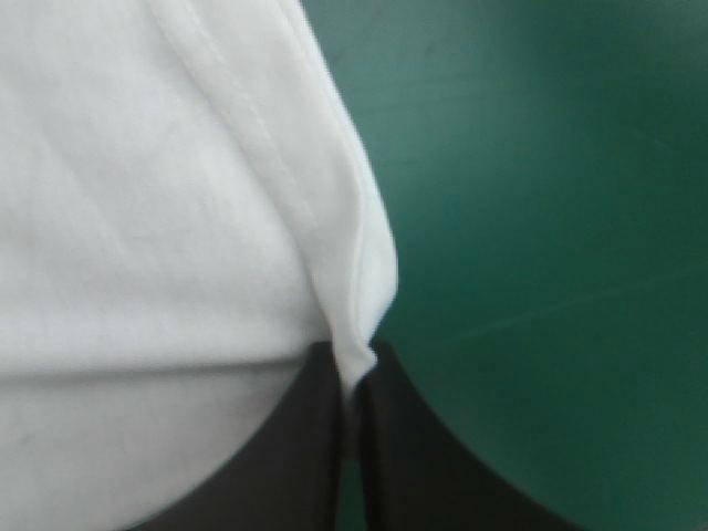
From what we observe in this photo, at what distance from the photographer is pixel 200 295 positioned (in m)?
0.11

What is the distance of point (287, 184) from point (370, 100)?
24 millimetres

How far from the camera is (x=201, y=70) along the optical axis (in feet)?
0.34

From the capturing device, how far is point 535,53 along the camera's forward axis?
0.371 feet

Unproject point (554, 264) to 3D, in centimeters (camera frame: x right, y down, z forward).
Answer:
(4.7, 0.6, 12.7)

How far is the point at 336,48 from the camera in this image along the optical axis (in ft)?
0.35

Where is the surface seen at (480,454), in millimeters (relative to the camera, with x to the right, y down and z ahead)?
(33, 54, 137)

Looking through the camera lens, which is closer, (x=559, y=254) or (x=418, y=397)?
(x=418, y=397)

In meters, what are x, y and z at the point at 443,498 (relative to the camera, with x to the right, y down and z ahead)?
(0.011, 0.030, 0.064)

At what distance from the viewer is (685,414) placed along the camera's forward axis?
0.15 m

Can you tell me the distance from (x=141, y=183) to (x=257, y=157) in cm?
2.2

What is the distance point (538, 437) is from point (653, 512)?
0.05 meters

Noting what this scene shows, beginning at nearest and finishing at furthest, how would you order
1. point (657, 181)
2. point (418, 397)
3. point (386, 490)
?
point (386, 490) → point (418, 397) → point (657, 181)

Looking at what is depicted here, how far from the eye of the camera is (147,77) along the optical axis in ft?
0.34

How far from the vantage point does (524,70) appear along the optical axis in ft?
0.37

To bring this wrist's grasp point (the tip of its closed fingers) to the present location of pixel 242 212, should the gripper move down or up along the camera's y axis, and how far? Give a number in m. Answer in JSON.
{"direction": "up", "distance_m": 0.037}

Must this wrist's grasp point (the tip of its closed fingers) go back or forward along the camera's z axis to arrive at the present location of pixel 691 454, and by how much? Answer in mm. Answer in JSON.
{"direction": "forward", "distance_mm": 29}

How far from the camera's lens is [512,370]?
132 millimetres

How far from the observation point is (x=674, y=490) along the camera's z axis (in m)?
0.15

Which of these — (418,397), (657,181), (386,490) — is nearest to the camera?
(386,490)

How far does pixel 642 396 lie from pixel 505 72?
9.1cm

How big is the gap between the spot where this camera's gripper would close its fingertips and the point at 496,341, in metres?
0.04

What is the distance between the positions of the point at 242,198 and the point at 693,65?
0.332ft

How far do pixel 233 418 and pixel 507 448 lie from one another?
69 mm

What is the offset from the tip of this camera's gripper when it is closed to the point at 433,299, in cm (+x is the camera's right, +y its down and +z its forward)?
(1.7, -1.8, 0.3)
